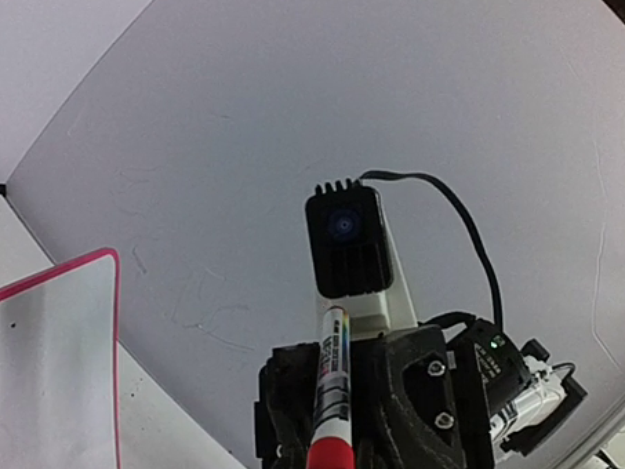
Operator: How much distance separates the camera from the point at (x=159, y=131)? A rough figure will do. Say it as you would aloud.
Robot: twenty-eight inches
Operator: Distance of the point at (x=133, y=22) from the lens? A rough figure will do. Say it as you would aloud.
Robot: twenty-eight inches
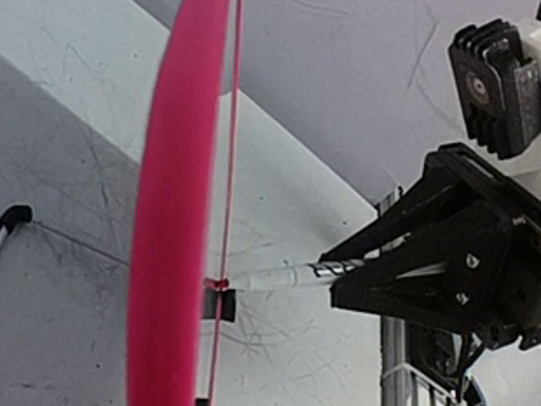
Operator: How much distance separates the camera from the point at (x=367, y=392)? A rough figure will do. Say it as you would aloud.
Robot: twenty inches
Operator: Distance of the point at (x=505, y=279) from the lens? A rough figure will do. Say it as you would aloud.
Robot: ten inches
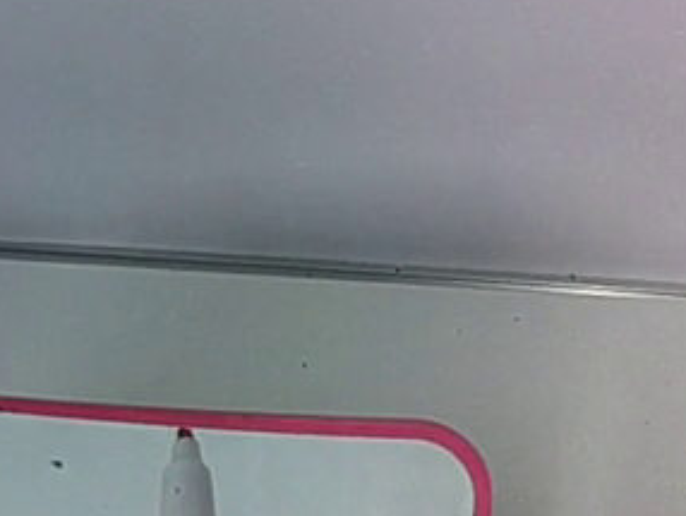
Operator: How much distance separates the camera from the point at (x=653, y=310)? A rough figure will do. Say it as you would aloud.
Robot: twenty-four inches
Operator: Distance of the point at (x=576, y=373) from the lens? A rough figure will do. Say it as you would aloud.
Robot: twenty-three inches
